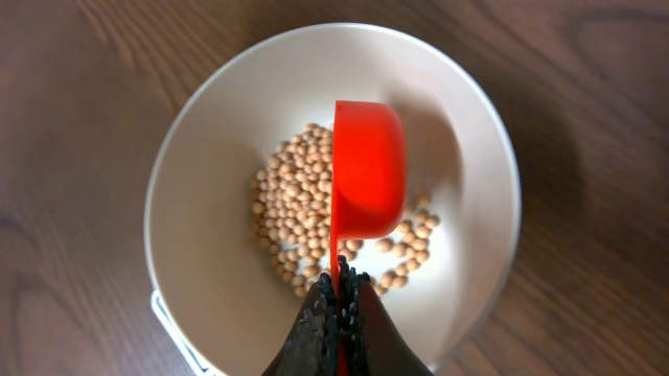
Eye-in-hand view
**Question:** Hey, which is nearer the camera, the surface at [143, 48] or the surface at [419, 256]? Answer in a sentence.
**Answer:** The closer one is the surface at [419, 256].

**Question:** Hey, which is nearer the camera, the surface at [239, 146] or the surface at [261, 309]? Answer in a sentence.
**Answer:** The closer one is the surface at [261, 309].

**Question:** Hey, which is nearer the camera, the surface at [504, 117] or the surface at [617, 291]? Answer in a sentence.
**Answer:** The closer one is the surface at [617, 291].

